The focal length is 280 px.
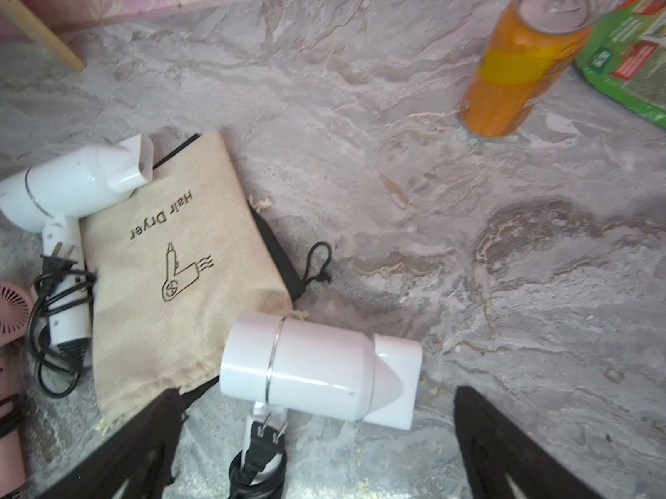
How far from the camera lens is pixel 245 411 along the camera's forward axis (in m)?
0.272

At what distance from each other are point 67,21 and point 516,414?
0.802m

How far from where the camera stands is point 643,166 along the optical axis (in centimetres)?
30.1

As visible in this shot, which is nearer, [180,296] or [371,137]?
[180,296]

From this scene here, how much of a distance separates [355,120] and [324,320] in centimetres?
22.3

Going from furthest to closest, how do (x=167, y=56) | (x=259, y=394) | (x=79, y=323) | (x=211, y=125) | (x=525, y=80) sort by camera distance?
1. (x=167, y=56)
2. (x=211, y=125)
3. (x=79, y=323)
4. (x=525, y=80)
5. (x=259, y=394)

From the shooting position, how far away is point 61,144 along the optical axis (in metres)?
0.369

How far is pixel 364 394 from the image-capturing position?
21.4 cm

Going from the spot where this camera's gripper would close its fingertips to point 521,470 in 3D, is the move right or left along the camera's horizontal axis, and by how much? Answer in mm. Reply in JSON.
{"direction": "right", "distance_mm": 50}

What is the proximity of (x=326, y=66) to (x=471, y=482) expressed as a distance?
1.314ft

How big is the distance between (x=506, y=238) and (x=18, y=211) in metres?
0.516

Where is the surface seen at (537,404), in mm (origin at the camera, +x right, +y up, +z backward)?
(176, -126, -258)

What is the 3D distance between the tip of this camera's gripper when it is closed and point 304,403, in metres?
0.132

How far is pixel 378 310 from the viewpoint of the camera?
28.6 cm

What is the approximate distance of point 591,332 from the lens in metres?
0.269

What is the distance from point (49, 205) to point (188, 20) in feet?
1.047

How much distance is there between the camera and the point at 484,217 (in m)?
0.301

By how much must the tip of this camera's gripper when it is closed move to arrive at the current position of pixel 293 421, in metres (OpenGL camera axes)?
(-0.032, -0.104, -0.171)

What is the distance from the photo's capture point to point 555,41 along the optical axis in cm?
21.4

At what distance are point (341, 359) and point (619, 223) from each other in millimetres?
296

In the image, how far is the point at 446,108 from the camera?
1.096ft

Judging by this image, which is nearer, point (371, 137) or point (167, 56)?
point (371, 137)

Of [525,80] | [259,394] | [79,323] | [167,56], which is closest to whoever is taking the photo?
[259,394]

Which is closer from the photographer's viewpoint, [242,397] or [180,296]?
[242,397]

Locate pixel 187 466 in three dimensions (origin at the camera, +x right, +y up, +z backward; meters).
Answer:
(-0.142, -0.196, -0.264)

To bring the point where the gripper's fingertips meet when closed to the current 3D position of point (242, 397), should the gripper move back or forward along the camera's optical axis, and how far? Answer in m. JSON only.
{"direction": "forward", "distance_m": 0.121}

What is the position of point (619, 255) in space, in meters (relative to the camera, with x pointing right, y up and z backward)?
(0.268, -0.005, -0.283)
